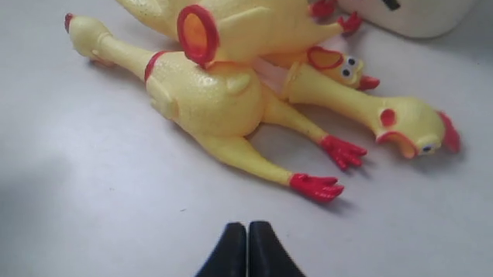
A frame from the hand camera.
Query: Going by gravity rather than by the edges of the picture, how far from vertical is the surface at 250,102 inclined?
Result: Approximately 13 deg.
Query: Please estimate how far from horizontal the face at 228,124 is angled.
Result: Approximately 74 deg.
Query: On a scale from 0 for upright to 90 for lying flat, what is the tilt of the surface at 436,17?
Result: Approximately 3 deg.
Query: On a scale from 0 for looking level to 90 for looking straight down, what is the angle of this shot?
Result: Approximately 55 deg.
